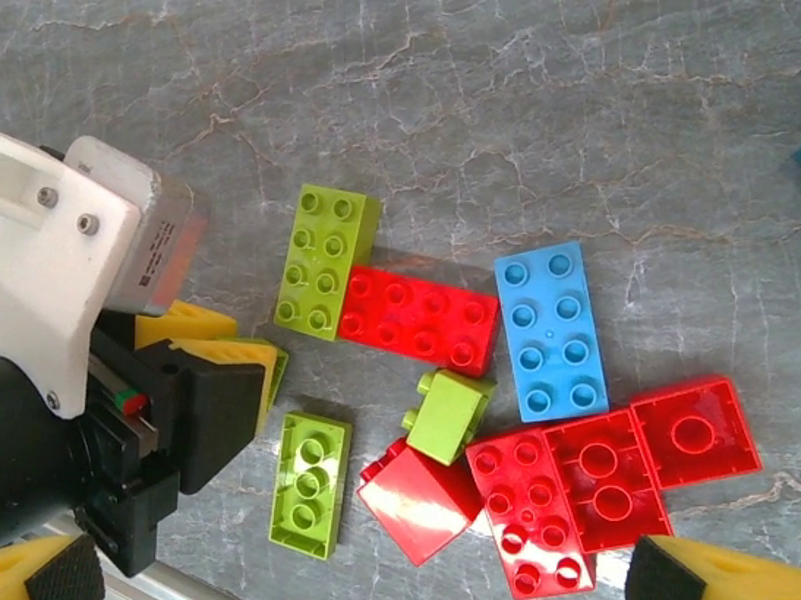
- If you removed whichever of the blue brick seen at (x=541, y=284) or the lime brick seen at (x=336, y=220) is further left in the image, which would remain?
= the blue brick
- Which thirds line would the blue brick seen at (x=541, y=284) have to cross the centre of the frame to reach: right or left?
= left
